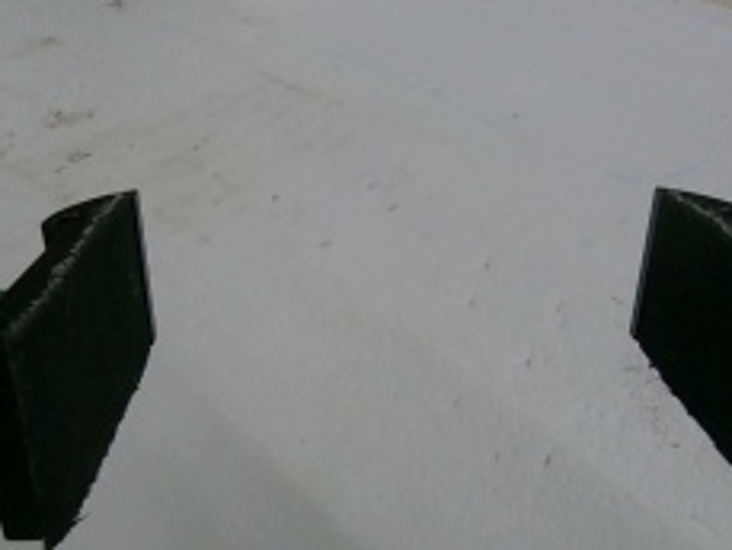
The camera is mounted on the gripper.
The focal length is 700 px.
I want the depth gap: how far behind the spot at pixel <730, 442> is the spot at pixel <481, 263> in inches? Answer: Just about 5.9 in.
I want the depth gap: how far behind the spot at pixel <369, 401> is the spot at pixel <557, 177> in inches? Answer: Just about 3.2 in.
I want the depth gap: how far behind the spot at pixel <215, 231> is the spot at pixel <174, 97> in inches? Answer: Just about 2.5 in.
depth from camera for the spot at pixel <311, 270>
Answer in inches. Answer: Estimated at 9.2 in.
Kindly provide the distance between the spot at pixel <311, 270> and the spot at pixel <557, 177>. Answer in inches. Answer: approx 4.4 in
